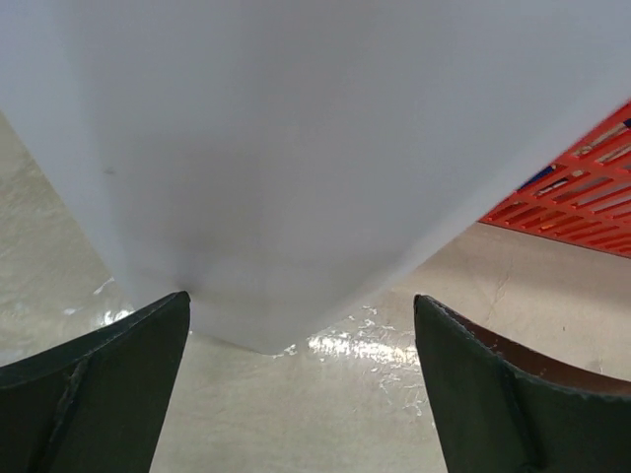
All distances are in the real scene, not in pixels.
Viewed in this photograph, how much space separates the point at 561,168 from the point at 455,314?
134 mm

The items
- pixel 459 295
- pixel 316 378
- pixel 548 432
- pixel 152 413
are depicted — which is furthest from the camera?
pixel 459 295

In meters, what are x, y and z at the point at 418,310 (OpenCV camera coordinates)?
(0.036, 0.026, 0.141)

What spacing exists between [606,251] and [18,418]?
0.39 m

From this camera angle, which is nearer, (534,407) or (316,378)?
(534,407)

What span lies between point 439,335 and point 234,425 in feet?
0.53

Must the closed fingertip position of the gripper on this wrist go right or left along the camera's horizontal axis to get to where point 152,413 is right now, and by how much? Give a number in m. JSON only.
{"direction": "left", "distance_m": 0.043}

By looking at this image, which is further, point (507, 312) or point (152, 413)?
point (507, 312)

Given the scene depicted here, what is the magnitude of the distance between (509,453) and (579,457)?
0.02 m

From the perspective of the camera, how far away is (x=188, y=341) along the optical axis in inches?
9.24

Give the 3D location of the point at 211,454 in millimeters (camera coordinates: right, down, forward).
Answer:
(-64, 124, 219)

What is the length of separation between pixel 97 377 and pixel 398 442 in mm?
212

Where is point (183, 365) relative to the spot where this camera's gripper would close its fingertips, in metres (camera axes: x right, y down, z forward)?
(-0.075, 0.051, 0.082)

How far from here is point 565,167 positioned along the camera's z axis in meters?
0.20

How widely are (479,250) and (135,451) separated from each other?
0.27 meters

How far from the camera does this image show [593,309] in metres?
0.31

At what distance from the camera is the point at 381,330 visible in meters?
0.26

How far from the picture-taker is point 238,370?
0.24 meters

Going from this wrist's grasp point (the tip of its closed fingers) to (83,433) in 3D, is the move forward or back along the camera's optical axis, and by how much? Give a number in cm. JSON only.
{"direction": "back", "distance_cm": 6.7}

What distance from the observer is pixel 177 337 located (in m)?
0.14

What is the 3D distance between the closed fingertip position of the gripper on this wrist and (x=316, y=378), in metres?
0.12

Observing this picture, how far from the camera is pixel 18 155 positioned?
24.5cm

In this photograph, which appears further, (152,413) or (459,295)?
(459,295)

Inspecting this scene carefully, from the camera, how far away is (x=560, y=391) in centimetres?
6.1

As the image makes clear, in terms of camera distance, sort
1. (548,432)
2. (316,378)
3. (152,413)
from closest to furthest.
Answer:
(548,432)
(152,413)
(316,378)

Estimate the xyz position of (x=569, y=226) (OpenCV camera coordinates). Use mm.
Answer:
(181, -10, 278)

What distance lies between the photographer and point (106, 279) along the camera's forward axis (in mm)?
235
